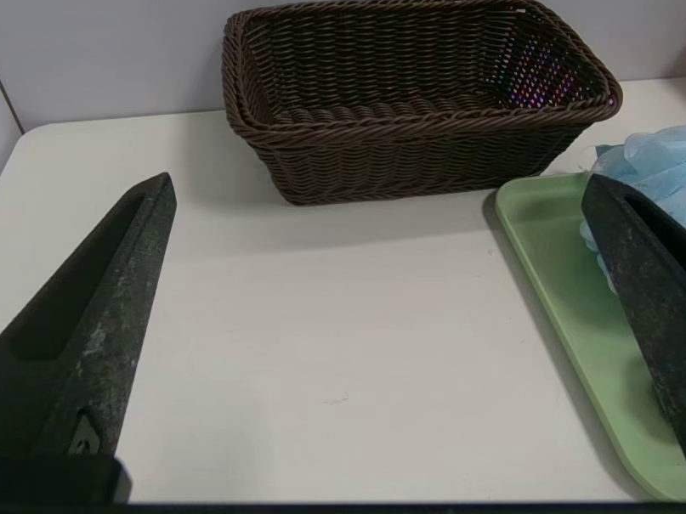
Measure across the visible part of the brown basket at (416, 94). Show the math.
Real size ≈ 29.3 cm
Edge pixels: (224, 110), (616, 81)
Apparent size = √((616 - 224)² + (110 - 81)²) = 393 px
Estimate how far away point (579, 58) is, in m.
0.45
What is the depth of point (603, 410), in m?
0.31
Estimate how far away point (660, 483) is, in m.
0.29
